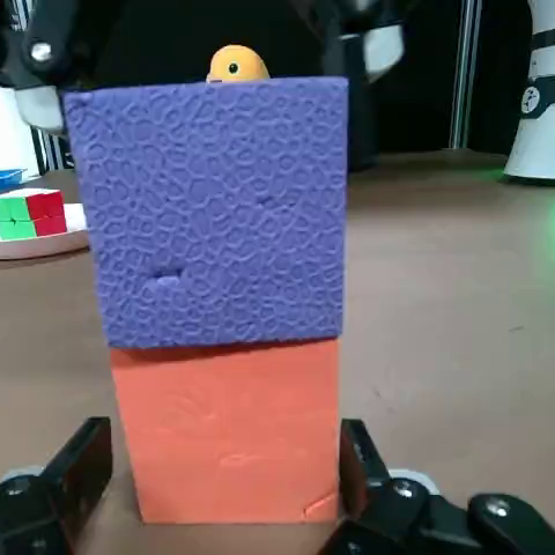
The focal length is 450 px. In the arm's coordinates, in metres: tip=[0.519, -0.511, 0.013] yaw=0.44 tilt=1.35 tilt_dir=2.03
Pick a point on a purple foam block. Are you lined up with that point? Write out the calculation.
Purple foam block: at (216, 208)
Where the gripper would land if lowered vertically: (231, 463)
Error right in the picture ≈ 0.006 m (measured in the arm's xy plane; from this camera angle, the point appears left of the landing spot)
Error up in the picture ≈ -0.023 m (measured in the arm's xy plane; from this camera angle, the point appears above the landing spot)
Picture right, in the arm's axes = (cos(yaw), sin(yaw)) = (cos(0.44), sin(0.44)) = (0.905, 0.426)
Picture up, in the arm's axes = (-sin(yaw), cos(yaw)) = (-0.426, 0.905)
Move = error right × picture right + error up × picture up = 0.006 × (0.905, 0.426) + (-0.023) × (-0.426, 0.905) = (0.015, -0.018) m
New position = tip + move = (0.519, -0.511) + (0.015, -0.018) = (0.534, -0.529) m
Distance to move = √(0.015² + (-0.018)²) = 0.023 m
Lined up (within 0.02 m)? 0.023 ≥ 0.02, so no
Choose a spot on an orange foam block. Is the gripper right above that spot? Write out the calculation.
Orange foam block: at (226, 429)
Where the gripper would land if lowered vertically: (231, 463)
Error right in the picture ≈ 0.003 m
Error up in the picture ≈ -0.022 m (measured in the arm's xy plane; from this camera angle, the point appears above the landing spot)
Picture right, in the arm's axes = (cos(yaw), sin(yaw)) = (cos(0.44), sin(0.44)) = (0.905, 0.426)
Picture up, in the arm's axes = (-sin(yaw), cos(yaw)) = (-0.426, 0.905)
Move = error right × picture right + error up × picture up = 0.003 × (0.905, 0.426) + (-0.022) × (-0.426, 0.905) = (0.012, -0.019) m
New position = tip + move = (0.519, -0.511) + (0.012, -0.019) = (0.531, -0.530) m
Distance to move = √(0.012² + (-0.019)²) = 0.022 m
Lined up (within 0.02 m)? 0.022 ≥ 0.02, so no
